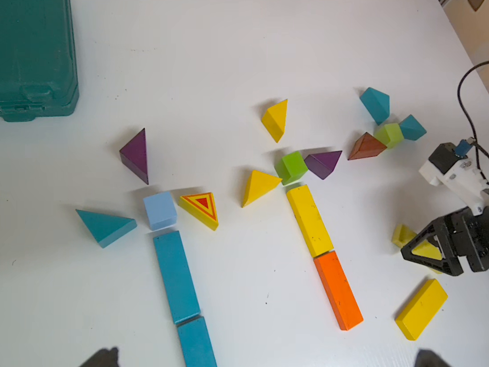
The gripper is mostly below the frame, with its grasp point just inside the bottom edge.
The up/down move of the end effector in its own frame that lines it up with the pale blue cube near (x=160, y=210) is 7.2 cm down.
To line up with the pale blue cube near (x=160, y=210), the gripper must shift left.
